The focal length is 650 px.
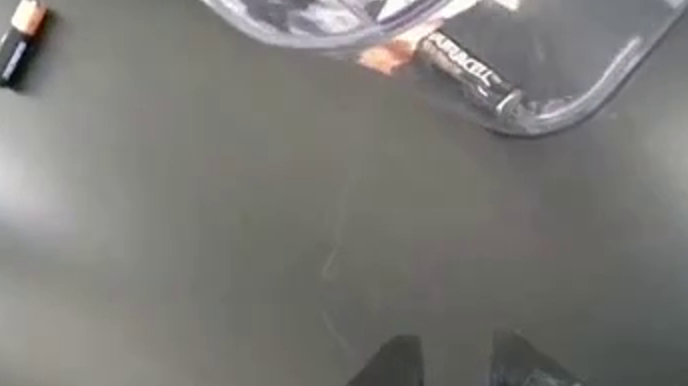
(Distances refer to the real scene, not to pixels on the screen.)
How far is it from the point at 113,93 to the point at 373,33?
0.423 ft

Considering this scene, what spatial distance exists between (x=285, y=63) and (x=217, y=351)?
10.8cm

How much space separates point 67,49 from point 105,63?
1.10 inches

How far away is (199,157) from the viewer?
257 millimetres

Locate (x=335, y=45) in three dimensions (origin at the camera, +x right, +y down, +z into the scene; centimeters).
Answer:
(-0.3, -5.1, 23.1)

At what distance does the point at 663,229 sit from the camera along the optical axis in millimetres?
165

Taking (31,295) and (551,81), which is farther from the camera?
(31,295)

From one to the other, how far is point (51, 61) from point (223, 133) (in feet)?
0.380

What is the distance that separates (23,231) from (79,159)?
0.152ft

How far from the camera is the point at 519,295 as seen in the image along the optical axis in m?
0.182

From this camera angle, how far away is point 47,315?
0.950ft

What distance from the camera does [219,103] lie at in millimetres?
257

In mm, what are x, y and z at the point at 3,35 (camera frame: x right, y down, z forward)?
(-168, -77, 339)

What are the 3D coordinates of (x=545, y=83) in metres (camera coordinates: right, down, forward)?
(0.058, -0.031, 0.186)

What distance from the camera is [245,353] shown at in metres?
0.230

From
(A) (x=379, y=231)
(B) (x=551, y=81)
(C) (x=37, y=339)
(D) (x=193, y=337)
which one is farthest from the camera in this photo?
(C) (x=37, y=339)

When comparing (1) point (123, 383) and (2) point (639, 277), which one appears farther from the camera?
(1) point (123, 383)

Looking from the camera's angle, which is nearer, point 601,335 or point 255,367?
point 601,335

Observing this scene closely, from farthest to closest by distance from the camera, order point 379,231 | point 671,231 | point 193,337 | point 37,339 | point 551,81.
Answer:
1. point 37,339
2. point 193,337
3. point 379,231
4. point 551,81
5. point 671,231

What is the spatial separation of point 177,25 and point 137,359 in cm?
13.6

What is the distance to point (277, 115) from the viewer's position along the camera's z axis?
0.787 feet

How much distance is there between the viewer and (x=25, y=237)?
305 mm

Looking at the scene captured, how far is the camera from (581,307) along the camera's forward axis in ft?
0.566
